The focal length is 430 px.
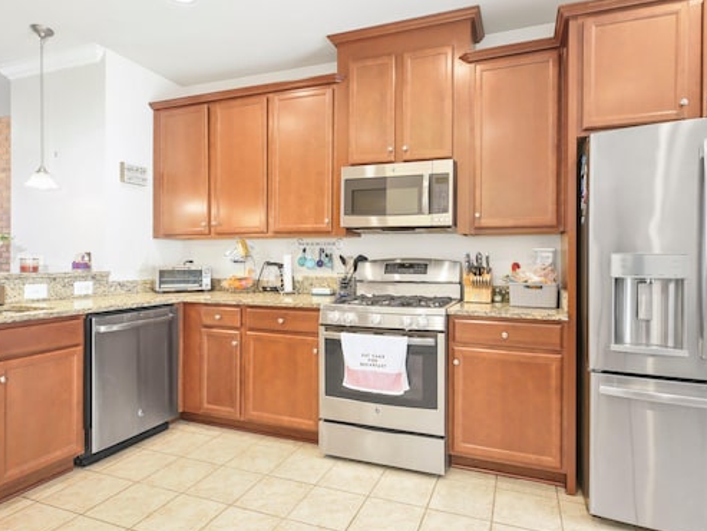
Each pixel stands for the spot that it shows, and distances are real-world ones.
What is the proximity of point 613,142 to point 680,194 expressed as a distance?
1.16ft

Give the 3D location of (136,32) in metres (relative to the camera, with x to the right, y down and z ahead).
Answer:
(-1.47, -1.59, 2.96)

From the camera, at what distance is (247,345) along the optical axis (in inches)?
115

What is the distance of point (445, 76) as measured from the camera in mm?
2651

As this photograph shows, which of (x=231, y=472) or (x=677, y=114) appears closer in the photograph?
(x=677, y=114)

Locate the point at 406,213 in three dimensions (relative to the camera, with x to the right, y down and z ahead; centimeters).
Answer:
(34, -33, 271)

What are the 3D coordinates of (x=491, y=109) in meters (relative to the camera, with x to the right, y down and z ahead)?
(0.84, -0.94, 2.54)

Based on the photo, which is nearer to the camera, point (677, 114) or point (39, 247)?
point (677, 114)

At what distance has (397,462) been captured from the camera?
2.44 m

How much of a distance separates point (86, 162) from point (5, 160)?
98.6 inches

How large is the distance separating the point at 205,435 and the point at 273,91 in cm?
250

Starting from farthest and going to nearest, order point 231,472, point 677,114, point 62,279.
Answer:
point 62,279
point 231,472
point 677,114

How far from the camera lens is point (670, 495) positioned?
1.80 metres

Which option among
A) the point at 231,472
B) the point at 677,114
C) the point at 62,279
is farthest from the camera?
the point at 62,279

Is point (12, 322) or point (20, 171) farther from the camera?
point (20, 171)

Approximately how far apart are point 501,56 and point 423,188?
901 millimetres

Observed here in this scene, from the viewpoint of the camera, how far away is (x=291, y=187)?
10.3 feet

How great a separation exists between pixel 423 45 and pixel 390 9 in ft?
0.97

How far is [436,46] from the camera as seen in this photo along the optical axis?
2.67m

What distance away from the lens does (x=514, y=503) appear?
6.91 ft

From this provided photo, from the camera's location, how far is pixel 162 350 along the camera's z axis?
2.95 m

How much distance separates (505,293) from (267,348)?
1.61m

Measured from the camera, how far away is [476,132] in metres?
2.57
